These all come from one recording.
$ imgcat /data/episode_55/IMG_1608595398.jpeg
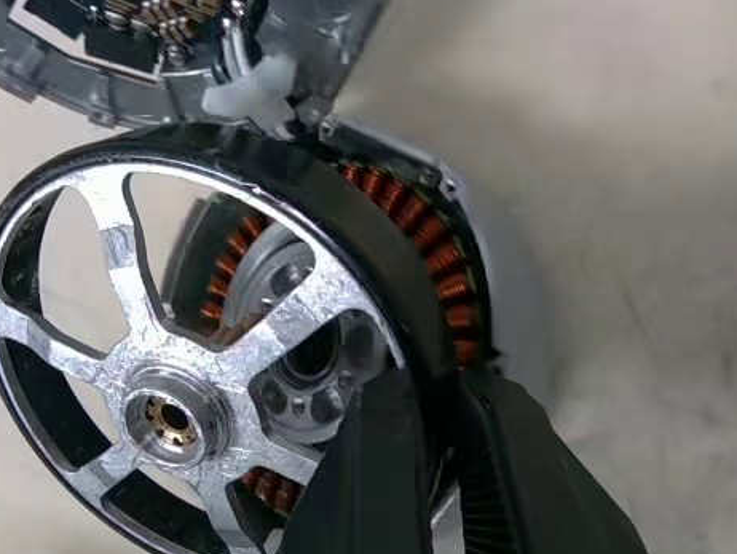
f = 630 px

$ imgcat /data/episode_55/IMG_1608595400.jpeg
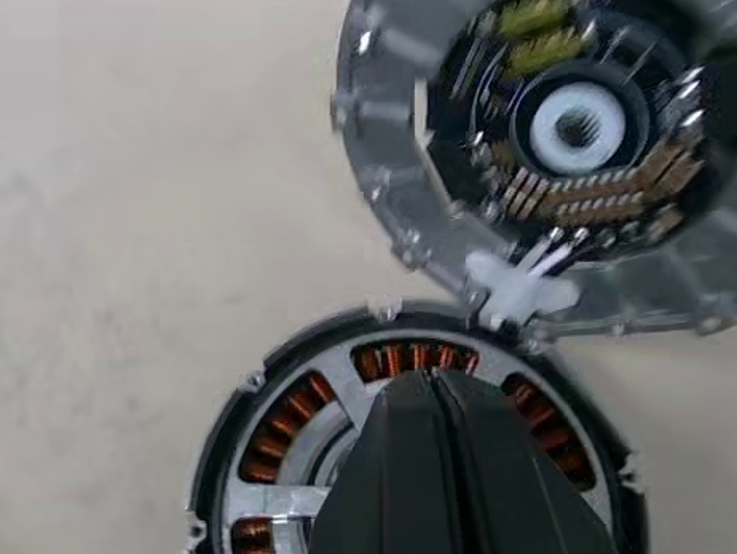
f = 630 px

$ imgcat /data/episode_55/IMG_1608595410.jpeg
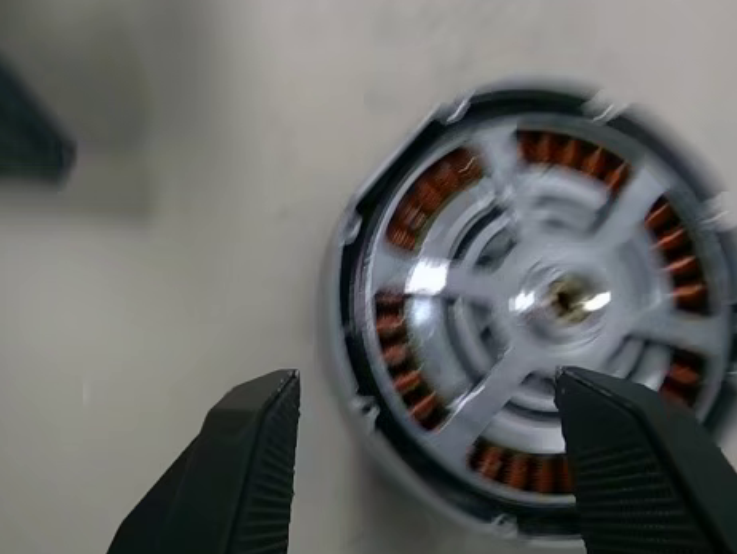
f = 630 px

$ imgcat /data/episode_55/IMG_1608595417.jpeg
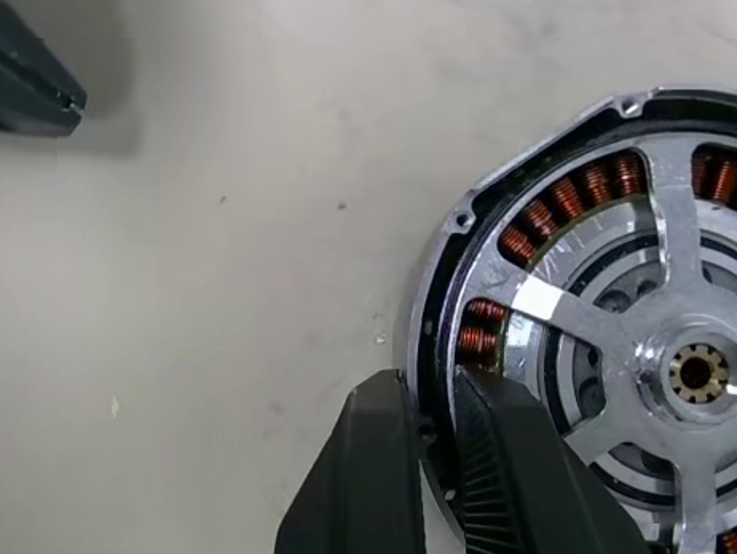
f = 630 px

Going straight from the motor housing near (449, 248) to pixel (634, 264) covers 30 millimetres.
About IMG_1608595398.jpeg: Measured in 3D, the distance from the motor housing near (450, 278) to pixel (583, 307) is 28 millimetres.
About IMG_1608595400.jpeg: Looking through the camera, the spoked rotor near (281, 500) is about 105 millimetres away.
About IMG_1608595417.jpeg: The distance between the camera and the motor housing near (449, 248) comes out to 109 millimetres.
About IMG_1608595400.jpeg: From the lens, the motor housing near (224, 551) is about 101 millimetres away.
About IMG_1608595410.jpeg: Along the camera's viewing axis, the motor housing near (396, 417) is 126 millimetres out.
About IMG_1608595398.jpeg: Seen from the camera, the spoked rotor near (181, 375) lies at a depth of 96 millimetres.
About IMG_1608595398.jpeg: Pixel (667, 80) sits 114 millimetres from the camera.
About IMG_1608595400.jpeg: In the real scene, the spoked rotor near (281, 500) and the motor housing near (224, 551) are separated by 12 millimetres, point to point.
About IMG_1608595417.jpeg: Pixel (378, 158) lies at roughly 135 millimetres from the camera.
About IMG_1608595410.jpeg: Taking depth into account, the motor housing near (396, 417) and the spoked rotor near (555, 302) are 41 millimetres apart.
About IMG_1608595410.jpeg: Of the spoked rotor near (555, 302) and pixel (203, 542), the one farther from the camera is the spoked rotor near (555, 302).
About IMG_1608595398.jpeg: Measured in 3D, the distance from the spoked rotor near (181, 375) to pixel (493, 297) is 64 millimetres.
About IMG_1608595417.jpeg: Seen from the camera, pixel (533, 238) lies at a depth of 106 millimetres.
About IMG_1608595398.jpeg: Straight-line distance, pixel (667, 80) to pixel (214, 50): 79 millimetres.
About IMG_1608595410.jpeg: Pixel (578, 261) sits 133 millimetres from the camera.
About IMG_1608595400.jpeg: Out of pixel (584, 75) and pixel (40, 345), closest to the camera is pixel (584, 75).
